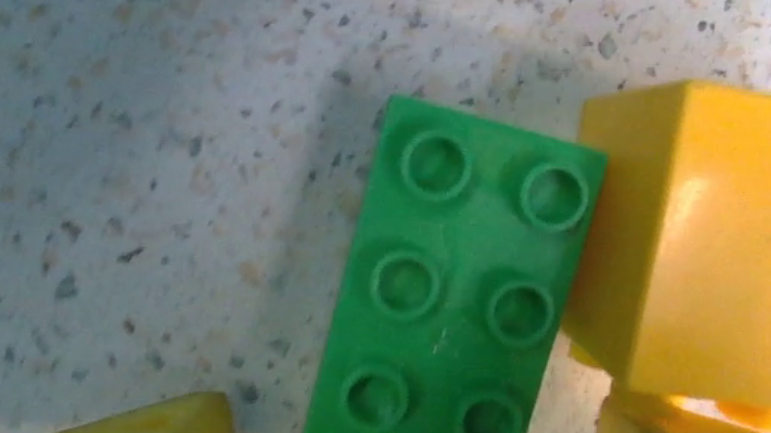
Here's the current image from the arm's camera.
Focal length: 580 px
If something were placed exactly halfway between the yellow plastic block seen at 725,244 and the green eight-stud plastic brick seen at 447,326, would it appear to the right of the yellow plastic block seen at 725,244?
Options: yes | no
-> no
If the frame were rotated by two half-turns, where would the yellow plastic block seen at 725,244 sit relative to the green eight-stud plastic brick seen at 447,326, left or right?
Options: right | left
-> right
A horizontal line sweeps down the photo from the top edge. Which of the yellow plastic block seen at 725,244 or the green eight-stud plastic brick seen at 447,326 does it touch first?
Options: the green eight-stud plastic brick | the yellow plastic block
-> the yellow plastic block
